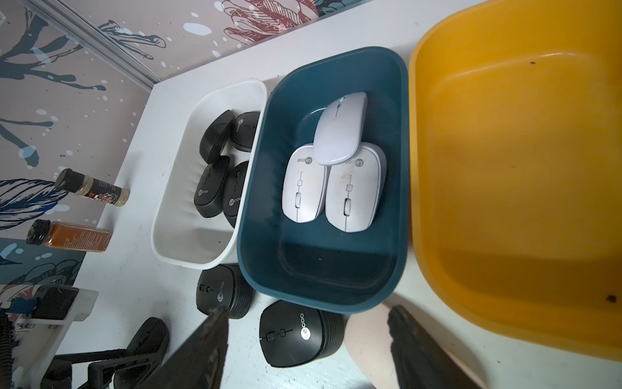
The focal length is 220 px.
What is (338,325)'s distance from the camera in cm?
20.9

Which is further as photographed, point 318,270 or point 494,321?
point 318,270

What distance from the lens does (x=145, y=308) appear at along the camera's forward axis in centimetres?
35.8

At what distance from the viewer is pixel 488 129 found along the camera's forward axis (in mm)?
217

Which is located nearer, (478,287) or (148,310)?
(478,287)

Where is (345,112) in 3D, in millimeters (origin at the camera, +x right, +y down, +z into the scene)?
(41, -83, 245)

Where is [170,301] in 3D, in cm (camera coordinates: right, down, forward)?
(-21.5, 15.8, 33.8)

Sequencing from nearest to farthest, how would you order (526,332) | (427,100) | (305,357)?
(526,332) → (305,357) → (427,100)

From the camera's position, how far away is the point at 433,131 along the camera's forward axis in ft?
0.785

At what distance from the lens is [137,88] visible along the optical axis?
0.646 meters

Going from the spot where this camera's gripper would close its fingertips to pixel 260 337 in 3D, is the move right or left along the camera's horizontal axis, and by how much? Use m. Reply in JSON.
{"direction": "left", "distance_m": 0.054}

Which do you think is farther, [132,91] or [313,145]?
[132,91]

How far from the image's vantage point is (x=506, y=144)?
0.207 meters

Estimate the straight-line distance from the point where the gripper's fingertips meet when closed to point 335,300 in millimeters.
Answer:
94

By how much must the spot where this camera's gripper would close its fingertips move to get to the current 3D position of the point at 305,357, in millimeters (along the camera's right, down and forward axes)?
(-5, 94, 109)

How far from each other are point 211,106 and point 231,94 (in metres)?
0.047

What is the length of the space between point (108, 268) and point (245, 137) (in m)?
0.397

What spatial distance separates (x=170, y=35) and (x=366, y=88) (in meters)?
0.534

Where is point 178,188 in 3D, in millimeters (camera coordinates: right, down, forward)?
(-202, -6, 335)

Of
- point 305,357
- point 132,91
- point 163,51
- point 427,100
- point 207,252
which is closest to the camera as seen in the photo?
point 305,357

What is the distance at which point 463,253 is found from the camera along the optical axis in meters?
0.196

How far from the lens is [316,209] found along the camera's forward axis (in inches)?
10.01

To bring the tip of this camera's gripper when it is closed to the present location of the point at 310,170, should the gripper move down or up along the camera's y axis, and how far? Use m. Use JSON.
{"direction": "up", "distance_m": 0.074}

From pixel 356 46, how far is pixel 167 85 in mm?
527

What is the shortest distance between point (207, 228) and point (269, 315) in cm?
17.9

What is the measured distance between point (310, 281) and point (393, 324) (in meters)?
0.154

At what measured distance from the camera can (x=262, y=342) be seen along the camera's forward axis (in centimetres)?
23.6
